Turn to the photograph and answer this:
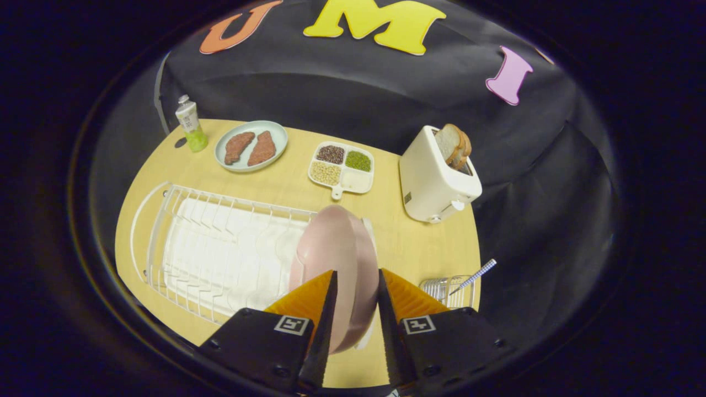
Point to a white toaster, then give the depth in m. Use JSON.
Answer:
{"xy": [436, 176], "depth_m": 0.329}

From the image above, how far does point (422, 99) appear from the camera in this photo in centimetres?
43.2

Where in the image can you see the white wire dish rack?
(221, 247)

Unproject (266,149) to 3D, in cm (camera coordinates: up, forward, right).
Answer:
(17.1, 42.5, -25.6)

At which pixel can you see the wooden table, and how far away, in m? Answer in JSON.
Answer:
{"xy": [419, 242], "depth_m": 0.423}

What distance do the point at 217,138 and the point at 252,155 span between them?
21.9 centimetres

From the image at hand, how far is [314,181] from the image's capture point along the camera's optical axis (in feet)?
1.35

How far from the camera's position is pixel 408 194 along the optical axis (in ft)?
1.43

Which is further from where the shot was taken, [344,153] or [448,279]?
[344,153]

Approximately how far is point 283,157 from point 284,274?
338 mm

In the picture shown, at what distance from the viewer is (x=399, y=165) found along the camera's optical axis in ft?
1.83

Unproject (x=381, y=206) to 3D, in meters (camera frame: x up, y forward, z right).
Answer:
(-0.011, 0.454, 0.060)

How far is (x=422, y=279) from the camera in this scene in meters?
0.37

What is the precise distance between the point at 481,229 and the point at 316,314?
1.05 meters

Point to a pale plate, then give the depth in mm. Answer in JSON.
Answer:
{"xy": [251, 146], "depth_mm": 427}

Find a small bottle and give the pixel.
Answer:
(191, 124)

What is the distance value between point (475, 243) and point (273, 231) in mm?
574

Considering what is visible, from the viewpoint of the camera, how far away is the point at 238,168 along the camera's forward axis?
353mm

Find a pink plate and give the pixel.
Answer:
(337,247)

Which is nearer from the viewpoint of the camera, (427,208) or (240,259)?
(240,259)

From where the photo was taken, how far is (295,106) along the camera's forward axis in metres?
0.48

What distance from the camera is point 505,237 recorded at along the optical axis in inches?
25.12

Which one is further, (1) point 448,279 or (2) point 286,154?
(2) point 286,154
